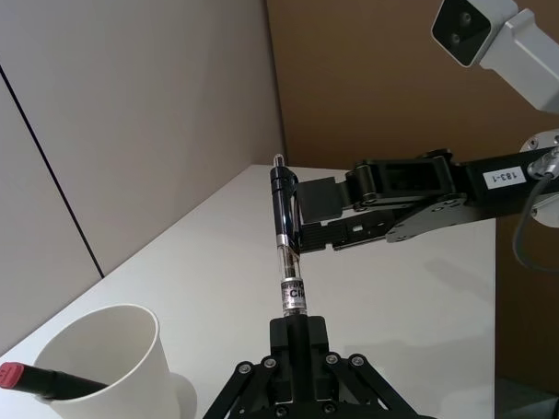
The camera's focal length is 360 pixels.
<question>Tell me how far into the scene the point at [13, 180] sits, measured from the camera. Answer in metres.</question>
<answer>0.420</answer>
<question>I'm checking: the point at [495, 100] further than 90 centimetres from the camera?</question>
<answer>no</answer>
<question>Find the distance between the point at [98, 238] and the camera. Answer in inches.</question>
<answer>20.7</answer>
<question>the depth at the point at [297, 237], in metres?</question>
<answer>0.188</answer>
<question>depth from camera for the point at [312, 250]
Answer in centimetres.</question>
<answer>23.7</answer>
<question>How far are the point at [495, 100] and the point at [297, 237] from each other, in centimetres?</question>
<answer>66.5</answer>
